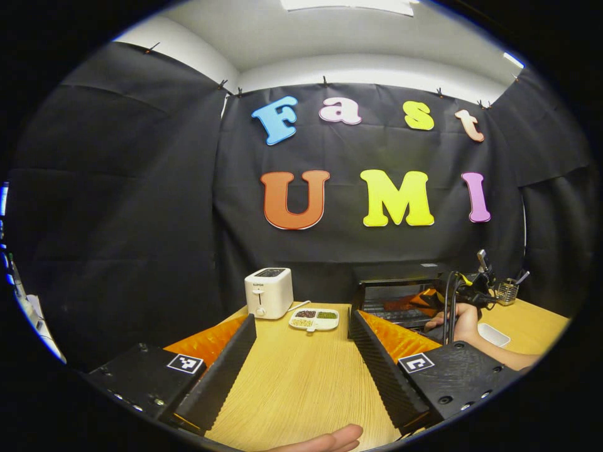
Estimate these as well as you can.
> Does the surface at [137, 248] lie farther from the camera than the surface at [277, 360]?
yes
> Tell me the distance from the viewpoint to the surface at [172, 172]. Don't use digits.
sixty-six centimetres
> What's the 3D distance the surface at [172, 172] to the surface at [196, 253]? Don't use digits.
thirty-nine centimetres
> Estimate how far from the lens the surface at [201, 212] is. Don't use digits.
seventy-nine centimetres
> Which sits closer to the camera, the surface at [414, 357] or the surface at [196, 253], in this frame?
the surface at [414, 357]
> Along the viewing direction, how far away is the surface at [433, 112]? Don't use digits.
eighty-one centimetres
